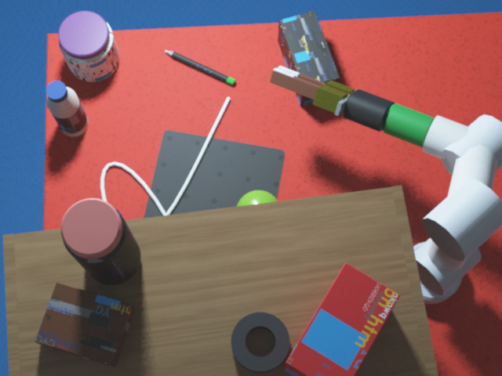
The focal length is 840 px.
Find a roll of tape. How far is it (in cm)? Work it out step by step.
Pixel: (260, 323)
Opposite edges: (232, 338), (288, 346)
Size in the image = sqrt((288 - 232)**2 + (346 - 338)**2) = 57 px
Actual size ~ 6.0 cm
Depth = focal length * actual size / size in the image = 840 * 6.0 / 57 = 88.4 cm
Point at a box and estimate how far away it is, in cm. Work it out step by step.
Pixel: (343, 327)
Opposite edges: (314, 316), (369, 348)
Size in the image = sqrt((369 - 314)**2 + (348 - 316)**2) = 64 px
Actual size ~ 6.3 cm
Depth = focal length * actual size / size in the image = 840 * 6.3 / 64 = 82.7 cm
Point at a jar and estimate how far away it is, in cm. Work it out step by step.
Pixel: (88, 46)
Opposite edges: (75, 12), (101, 79)
Size in the image = sqrt((101 - 75)**2 + (79 - 12)**2) = 72 px
Actual size ~ 11.7 cm
Depth = focal length * actual size / size in the image = 840 * 11.7 / 72 = 136.5 cm
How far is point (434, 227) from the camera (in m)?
1.024
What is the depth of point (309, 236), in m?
0.939
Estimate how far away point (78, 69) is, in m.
1.350
